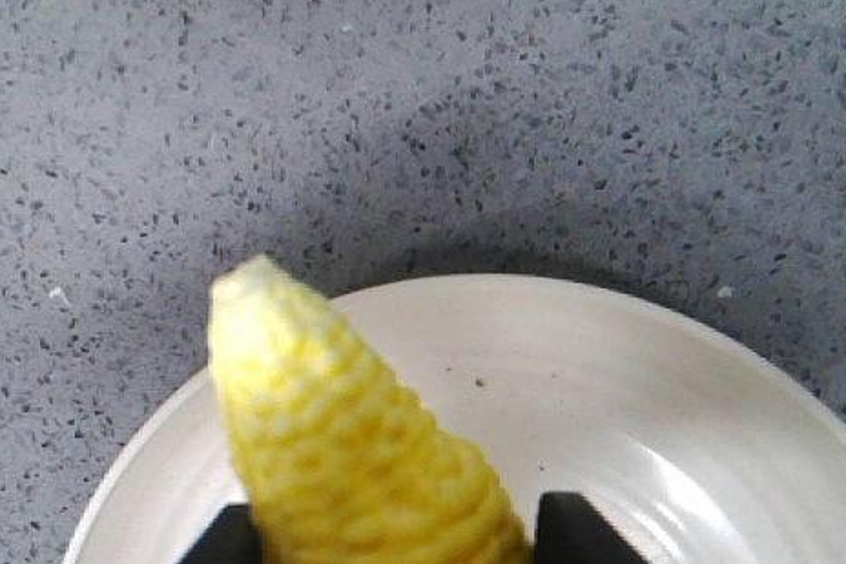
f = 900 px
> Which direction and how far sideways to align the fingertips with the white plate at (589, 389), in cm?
4.2 centimeters to the right
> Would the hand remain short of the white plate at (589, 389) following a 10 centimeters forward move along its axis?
No
